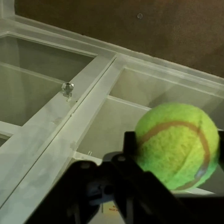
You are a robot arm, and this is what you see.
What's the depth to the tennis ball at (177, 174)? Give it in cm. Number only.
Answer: 13.8
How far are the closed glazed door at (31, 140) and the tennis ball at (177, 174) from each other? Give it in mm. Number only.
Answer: 349
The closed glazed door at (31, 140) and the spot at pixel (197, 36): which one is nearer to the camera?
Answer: closed glazed door at (31, 140)
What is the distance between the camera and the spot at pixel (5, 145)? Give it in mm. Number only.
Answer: 414
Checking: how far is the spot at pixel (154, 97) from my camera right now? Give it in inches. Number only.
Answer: 38.8
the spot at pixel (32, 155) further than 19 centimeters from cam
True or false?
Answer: True
